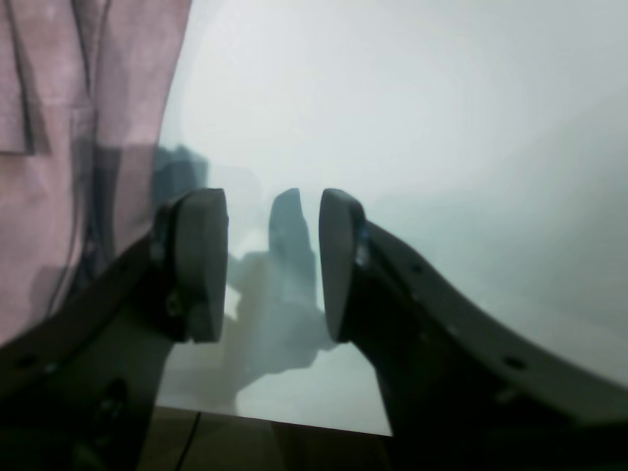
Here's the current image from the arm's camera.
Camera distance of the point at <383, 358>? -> 82 millimeters
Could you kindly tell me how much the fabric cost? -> Sorry, the photo can't show that.
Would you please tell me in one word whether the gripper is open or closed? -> Open
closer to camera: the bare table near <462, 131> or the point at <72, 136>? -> the point at <72, 136>
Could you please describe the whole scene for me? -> Two dark gripper fingers reach over a smooth, pale surface that looks like a tabletop, casting shadows on it. A piece of dusty pink or mauve fabric lies along the left side. Beyond the surface's edge at the bottom, a dark area is visible.
